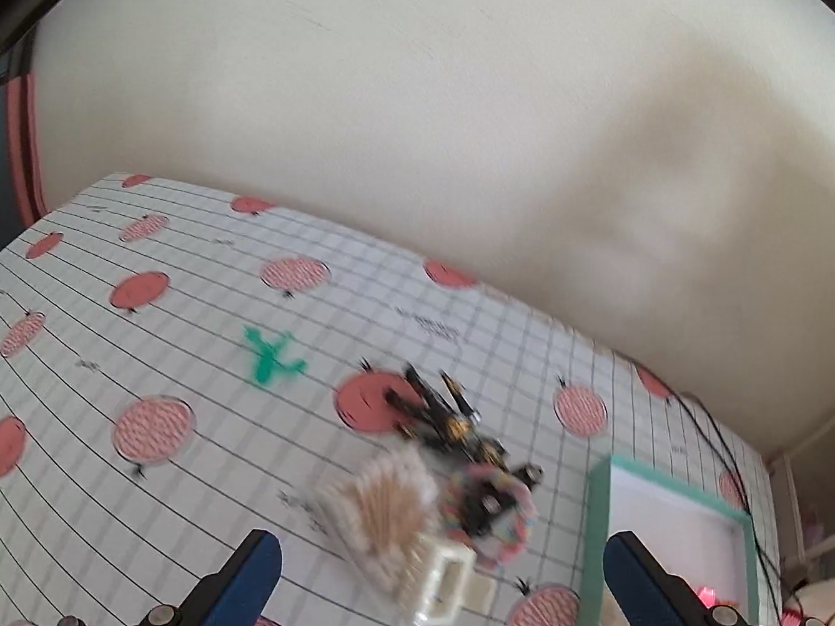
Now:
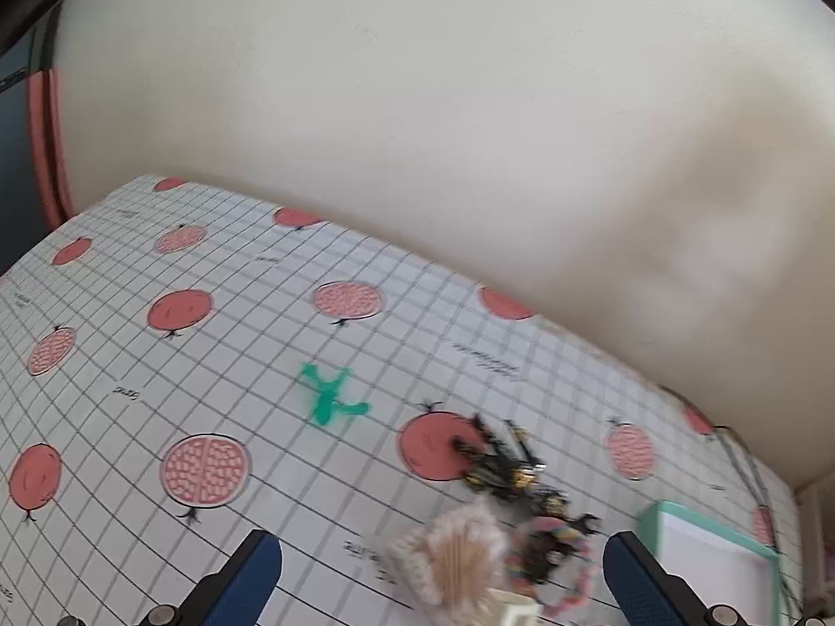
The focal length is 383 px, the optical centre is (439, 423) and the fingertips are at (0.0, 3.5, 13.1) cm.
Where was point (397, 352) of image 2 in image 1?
[338, 318]
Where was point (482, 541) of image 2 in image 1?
[411, 486]
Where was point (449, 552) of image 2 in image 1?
[377, 496]
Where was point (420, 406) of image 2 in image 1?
[357, 365]
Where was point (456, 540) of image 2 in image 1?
[384, 485]
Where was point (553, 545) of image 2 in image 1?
[490, 493]
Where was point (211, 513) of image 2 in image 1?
[155, 468]
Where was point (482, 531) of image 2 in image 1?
[410, 476]
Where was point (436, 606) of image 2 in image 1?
[364, 553]
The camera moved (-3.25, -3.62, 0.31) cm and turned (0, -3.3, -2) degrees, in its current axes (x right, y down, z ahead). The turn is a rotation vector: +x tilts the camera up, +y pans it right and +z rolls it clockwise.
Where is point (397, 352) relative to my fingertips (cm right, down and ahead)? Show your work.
Same point in image 1: (338, 318)
Lens distortion: too large to triangulate
Depth ~ 34.1 cm
Right of the camera = (x - centre x) * depth / focal length = (397 - 439) * 34.1 / 383 = -3.7 cm
Down from the camera = (y - centre y) * depth / focal length = (352 - 423) * 34.1 / 383 = -6.3 cm
From the fingertips = (right, down, depth) - fingertips = (-3.7, -6.3, 34.1) - (0.0, 3.5, 13.1) = (-3.7, -9.8, 21.0) cm
Between the fingers? no
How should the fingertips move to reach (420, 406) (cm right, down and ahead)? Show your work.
Same point in image 1: (357, 365)
Lens distortion: small
With the camera's turn undone = (357, 365) rotated by (0, 3.3, 2) degrees = (382, 363)
Shift in y = 363 - 406 = -43 px
Pixels from centre = 363 - 423 = -60 px
Depth = (focal length * move down - pixels from centre * move ahead) / shift = (383 * (-3.62) - (-60) * 0.31) / (-43) = (-1386.46 - (-18.6)) / (-43) = -1367.86 / (-43) = 31.8 cm
Right of the camera = (x - centre x) * depth / focal length = (420 - 439) * 31.8 / 383 = -1.6 cm
Down from the camera = (y - centre y) * depth / focal length = (406 - 423) * 31.8 / 383 = -1.4 cm
From the fingertips = (right, down, depth) - fingertips = (-1.6, -1.4, 31.8) - (0.0, 3.5, 13.1) = (-1.6, -4.9, 18.7) cm
Between the fingers? no
